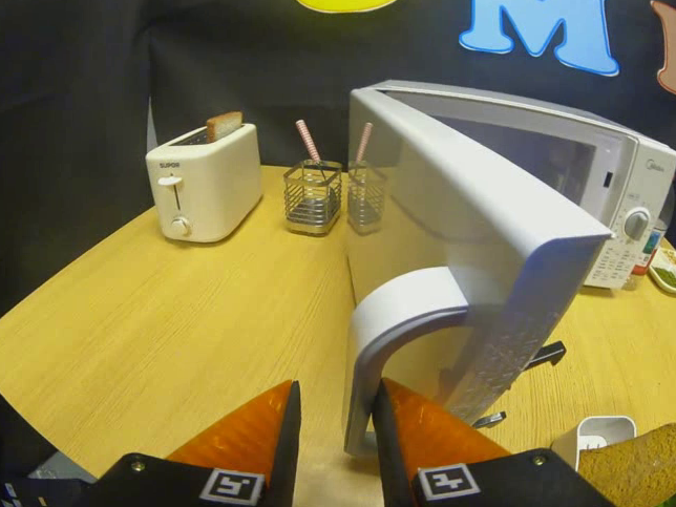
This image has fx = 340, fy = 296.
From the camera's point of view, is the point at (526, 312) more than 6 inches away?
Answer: No.
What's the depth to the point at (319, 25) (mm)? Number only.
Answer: 604
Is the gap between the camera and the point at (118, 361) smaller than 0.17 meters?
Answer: No.
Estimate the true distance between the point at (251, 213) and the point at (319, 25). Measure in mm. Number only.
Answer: 512
